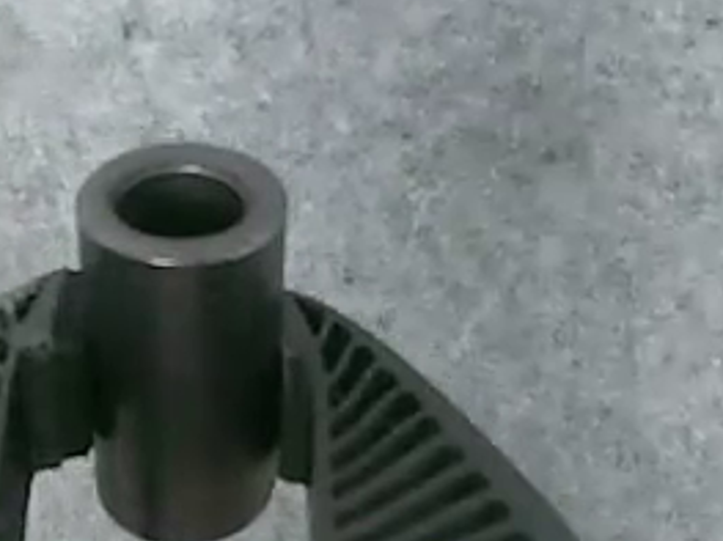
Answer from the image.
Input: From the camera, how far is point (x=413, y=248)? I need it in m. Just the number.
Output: 0.293
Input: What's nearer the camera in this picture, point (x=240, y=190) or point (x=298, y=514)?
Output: point (x=240, y=190)
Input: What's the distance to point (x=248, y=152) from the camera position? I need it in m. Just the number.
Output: 0.295
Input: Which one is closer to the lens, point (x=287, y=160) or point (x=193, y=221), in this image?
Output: point (x=193, y=221)
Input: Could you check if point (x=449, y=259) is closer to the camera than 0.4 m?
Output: yes
